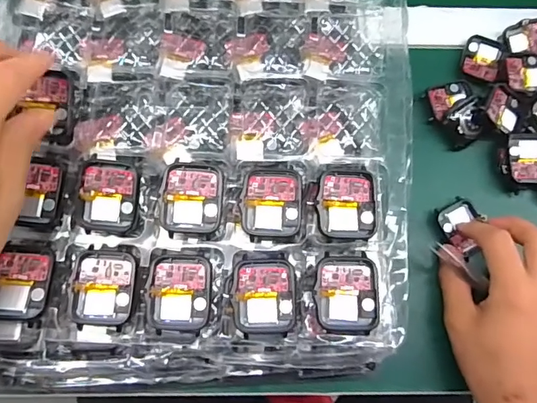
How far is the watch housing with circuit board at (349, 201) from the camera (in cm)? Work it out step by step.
Endpoints: (346, 171), (346, 239)
Physical size: about 4.2 cm
Size in the image = 239 - 171 = 68 px
Focal length: about 450 px
Depth = focal length * physical size / size in the image = 450 * 4.2 / 68 = 27.8 cm
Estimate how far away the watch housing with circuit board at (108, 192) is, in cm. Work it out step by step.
Endpoints: (107, 160), (107, 232)
Physical size: about 4.5 cm
Size in the image = 232 - 160 = 72 px
Depth = focal length * physical size / size in the image = 450 * 4.5 / 72 = 28.1 cm
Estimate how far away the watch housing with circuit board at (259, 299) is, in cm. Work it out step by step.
Endpoints: (264, 253), (264, 334)
Physical size: about 4.9 cm
Size in the image = 334 - 253 = 81 px
Depth = focal length * physical size / size in the image = 450 * 4.9 / 81 = 27.2 cm
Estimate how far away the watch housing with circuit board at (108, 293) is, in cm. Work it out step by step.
Endpoints: (103, 250), (103, 325)
Physical size: about 4.5 cm
Size in the image = 325 - 250 = 75 px
Depth = focal length * physical size / size in the image = 450 * 4.5 / 75 = 27.0 cm
